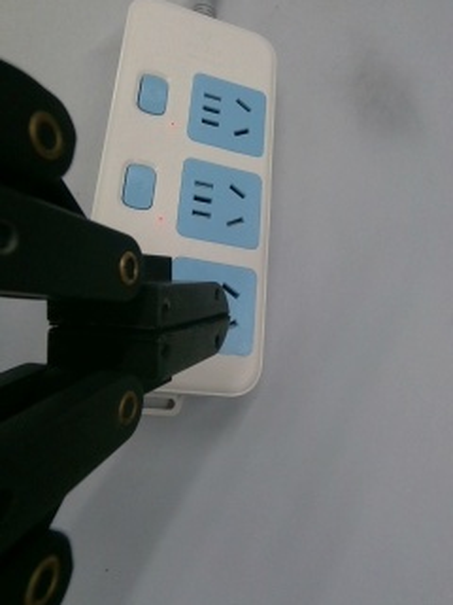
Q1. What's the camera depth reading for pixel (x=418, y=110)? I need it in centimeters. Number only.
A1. 25.2

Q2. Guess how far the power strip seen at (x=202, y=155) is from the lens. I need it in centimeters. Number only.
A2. 16.4

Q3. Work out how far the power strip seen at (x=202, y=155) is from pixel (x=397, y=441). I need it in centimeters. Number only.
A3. 16.1

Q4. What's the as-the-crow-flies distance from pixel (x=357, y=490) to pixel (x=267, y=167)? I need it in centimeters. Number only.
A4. 14.9

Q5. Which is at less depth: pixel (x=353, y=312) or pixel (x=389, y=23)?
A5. pixel (x=353, y=312)

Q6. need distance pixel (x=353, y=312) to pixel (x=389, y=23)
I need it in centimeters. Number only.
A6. 20.3

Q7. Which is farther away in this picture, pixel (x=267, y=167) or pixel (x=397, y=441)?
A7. pixel (x=397, y=441)

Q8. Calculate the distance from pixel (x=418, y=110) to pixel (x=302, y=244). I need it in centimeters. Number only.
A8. 13.4

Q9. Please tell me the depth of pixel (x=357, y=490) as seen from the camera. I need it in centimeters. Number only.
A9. 19.0

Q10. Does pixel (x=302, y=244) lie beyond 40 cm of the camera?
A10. No.

